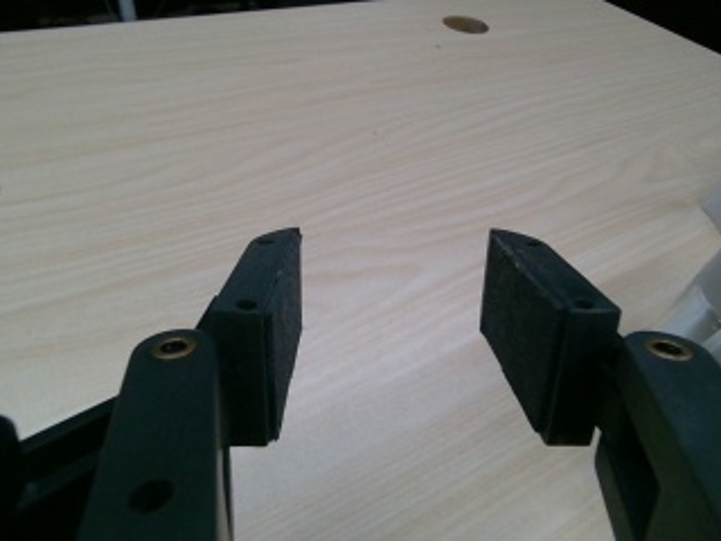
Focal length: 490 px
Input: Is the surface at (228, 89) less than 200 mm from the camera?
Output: nope
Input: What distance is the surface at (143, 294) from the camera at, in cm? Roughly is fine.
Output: 23 cm
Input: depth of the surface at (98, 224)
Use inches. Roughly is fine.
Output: 10 in
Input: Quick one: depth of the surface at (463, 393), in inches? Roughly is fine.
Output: 8 in
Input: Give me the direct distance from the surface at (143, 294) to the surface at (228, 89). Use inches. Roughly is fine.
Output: 8 in
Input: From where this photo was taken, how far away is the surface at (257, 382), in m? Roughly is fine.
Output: 0.08 m
